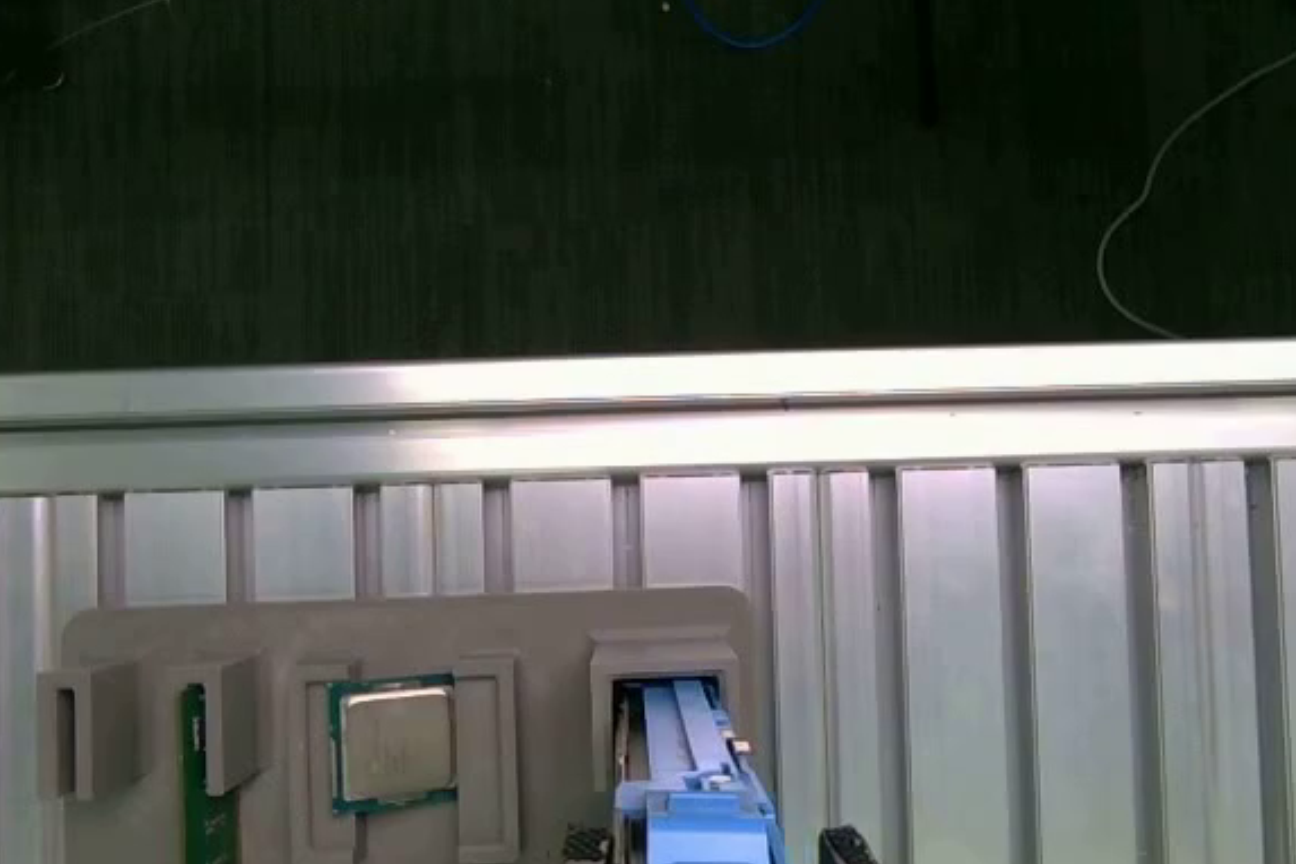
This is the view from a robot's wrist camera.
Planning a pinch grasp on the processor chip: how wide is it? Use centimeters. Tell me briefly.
Something like 3.3 cm.
